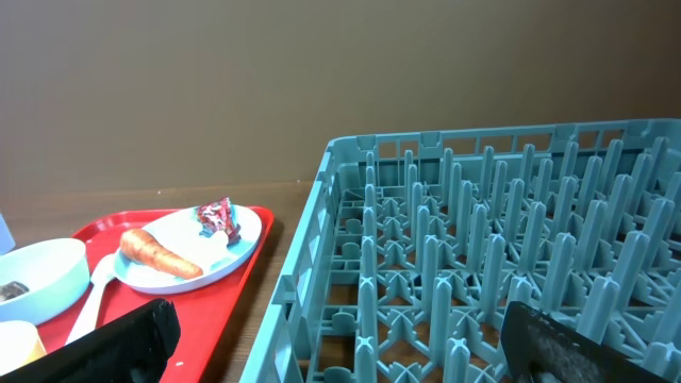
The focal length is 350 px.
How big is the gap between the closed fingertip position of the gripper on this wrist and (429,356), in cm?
22.0

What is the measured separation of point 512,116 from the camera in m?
0.569

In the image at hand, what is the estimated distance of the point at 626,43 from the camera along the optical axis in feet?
1.675

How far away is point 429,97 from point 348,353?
0.424 m

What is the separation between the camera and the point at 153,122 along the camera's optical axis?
0.619 m

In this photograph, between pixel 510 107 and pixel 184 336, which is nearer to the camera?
pixel 184 336

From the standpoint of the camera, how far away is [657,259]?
0.344m

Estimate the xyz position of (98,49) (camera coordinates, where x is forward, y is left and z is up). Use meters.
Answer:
(0.572, 0.399, 0.236)

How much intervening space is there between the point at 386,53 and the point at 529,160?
26.4 centimetres

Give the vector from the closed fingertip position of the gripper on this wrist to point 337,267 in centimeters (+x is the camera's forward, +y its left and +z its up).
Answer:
(29.3, -0.1, -5.2)

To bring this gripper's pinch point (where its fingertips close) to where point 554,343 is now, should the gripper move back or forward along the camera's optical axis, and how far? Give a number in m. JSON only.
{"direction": "back", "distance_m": 0.023}

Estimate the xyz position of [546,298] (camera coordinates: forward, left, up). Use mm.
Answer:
(292, -179, -92)

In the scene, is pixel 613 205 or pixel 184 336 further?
pixel 613 205

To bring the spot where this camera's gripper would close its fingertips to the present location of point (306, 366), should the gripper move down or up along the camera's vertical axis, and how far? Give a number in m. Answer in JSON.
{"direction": "down", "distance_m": 0.104}

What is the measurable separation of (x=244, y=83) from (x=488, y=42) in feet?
1.296

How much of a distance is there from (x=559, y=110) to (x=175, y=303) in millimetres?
623

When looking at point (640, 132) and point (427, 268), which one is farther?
point (640, 132)

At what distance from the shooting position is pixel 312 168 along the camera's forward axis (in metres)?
0.636

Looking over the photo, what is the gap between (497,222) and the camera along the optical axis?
0.422 metres

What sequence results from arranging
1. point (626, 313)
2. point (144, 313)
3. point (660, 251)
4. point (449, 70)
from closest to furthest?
point (144, 313) < point (626, 313) < point (660, 251) < point (449, 70)

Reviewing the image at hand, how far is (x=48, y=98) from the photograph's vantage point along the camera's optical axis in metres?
0.614

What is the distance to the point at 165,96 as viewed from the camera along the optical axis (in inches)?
23.54

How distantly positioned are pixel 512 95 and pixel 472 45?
0.105m

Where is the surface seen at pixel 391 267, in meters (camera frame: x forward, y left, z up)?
(0.383, -0.060, -0.086)

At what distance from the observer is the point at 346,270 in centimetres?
37.3

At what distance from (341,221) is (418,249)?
5.27 inches

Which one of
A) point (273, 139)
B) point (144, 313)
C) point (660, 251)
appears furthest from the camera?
point (273, 139)
